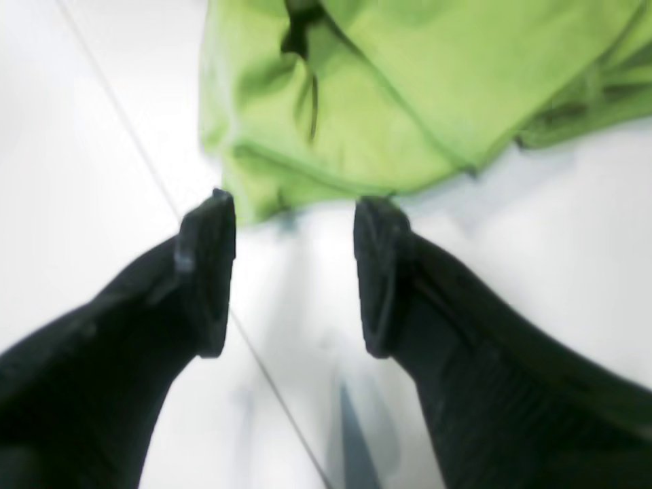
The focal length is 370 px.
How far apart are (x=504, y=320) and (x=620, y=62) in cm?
15.7

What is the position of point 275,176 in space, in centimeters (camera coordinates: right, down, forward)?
(-2.6, -3.4, 18.5)

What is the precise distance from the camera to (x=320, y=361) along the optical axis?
0.536ft

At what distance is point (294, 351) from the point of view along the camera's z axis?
0.17 m

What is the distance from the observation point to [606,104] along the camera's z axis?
0.542ft

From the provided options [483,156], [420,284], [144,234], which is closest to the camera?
[420,284]

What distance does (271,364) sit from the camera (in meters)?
0.17

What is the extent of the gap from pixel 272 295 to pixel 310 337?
0.091 ft

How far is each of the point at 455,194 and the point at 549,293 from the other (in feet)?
0.19

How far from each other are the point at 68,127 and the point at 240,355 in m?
0.22

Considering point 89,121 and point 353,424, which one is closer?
point 353,424

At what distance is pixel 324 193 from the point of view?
187mm

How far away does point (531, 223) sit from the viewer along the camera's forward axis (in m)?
0.17

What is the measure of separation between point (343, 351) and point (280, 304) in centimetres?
3.7

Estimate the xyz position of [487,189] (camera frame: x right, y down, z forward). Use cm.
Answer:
(7.3, -2.5, 17.4)

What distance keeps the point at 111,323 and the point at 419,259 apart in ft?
0.20

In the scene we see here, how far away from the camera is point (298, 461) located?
0.499 feet

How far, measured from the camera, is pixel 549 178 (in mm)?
170

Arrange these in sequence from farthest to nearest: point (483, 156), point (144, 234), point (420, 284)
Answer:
point (144, 234) → point (483, 156) → point (420, 284)

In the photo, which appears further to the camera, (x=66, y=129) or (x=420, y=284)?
(x=66, y=129)

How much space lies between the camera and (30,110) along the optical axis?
10.65 inches

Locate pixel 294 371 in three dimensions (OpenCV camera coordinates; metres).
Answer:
(-0.014, 0.057, 0.164)

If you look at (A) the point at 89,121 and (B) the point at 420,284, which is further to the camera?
(A) the point at 89,121
